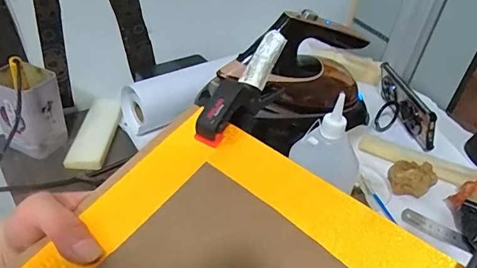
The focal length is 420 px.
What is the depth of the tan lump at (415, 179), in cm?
58.0
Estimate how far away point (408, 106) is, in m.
0.676
